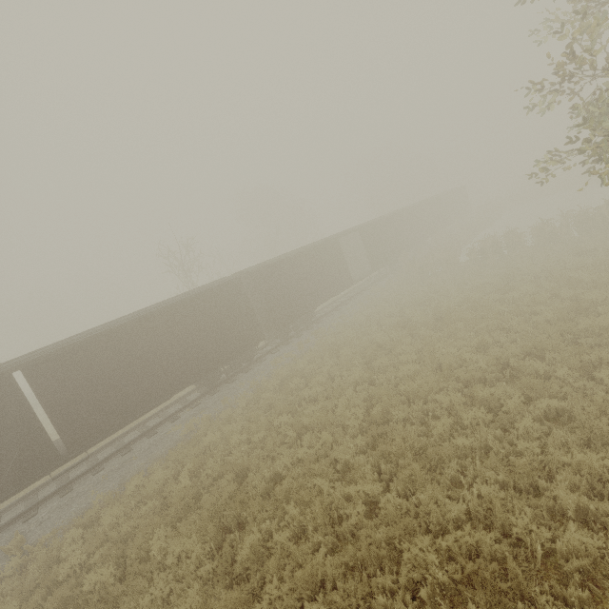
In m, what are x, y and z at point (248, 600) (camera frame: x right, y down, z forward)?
(-0.96, 5.09, 5.23)

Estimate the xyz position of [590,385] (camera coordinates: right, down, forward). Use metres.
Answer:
(6.57, 1.87, 7.00)

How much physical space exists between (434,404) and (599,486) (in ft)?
12.1

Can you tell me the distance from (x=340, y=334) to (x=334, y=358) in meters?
2.72

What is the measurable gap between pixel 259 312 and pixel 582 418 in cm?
1431

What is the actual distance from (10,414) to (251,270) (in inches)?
428

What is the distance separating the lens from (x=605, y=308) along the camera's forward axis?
953 cm

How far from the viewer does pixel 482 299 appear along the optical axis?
576 inches

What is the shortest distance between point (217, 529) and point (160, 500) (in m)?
3.08

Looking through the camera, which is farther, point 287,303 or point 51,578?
point 287,303

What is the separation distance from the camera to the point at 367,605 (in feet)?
15.3

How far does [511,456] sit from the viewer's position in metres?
6.36

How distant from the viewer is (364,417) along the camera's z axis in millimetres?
8719

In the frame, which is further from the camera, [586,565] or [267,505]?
[267,505]

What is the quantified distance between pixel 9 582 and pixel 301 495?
27.2 feet

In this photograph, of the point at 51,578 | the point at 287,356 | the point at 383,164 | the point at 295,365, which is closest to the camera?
the point at 51,578

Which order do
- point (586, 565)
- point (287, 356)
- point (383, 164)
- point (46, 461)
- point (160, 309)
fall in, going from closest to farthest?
point (586, 565) < point (46, 461) < point (160, 309) < point (287, 356) < point (383, 164)

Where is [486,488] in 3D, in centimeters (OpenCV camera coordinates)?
(327, 331, 547)

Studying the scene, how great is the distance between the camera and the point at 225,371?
15.4 meters

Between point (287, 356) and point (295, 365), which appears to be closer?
point (295, 365)

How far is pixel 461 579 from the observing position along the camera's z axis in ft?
14.1

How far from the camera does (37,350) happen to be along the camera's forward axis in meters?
11.0
